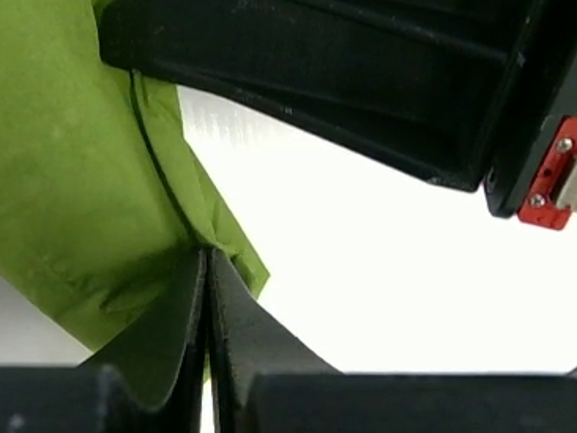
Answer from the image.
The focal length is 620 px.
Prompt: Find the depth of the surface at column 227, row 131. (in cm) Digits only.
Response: 16.2

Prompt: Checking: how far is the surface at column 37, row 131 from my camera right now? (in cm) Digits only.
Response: 11.7

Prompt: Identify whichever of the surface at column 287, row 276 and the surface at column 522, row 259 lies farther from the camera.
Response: surface at column 522, row 259

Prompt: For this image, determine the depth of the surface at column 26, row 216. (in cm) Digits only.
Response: 12.2

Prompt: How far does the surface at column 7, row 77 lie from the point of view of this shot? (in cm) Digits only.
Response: 11.2

